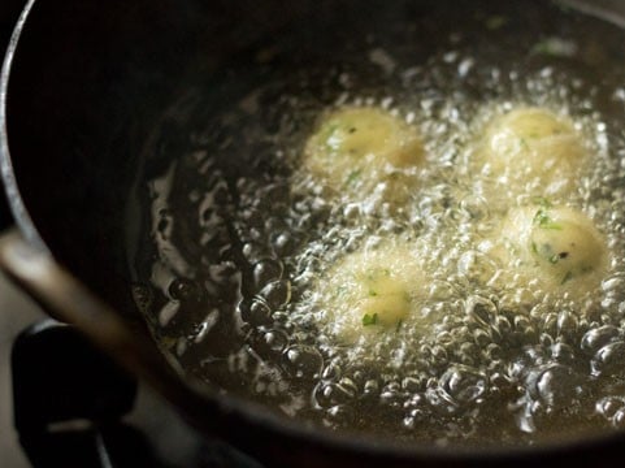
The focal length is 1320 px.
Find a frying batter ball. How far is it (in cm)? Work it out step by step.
Location: (363, 151)
Edge pixels: (304, 150), (424, 154)
Size in pixels = sqrt((424 - 304)**2 + (154 - 150)**2) = 120 px
True size ~ 4.0 cm
Distance from the camera = focal length * true size / size in pixels = 1320 * 4.0 / 120 = 44.0 cm
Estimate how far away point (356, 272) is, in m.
0.409
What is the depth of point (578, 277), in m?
0.409
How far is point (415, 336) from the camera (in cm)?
39.9
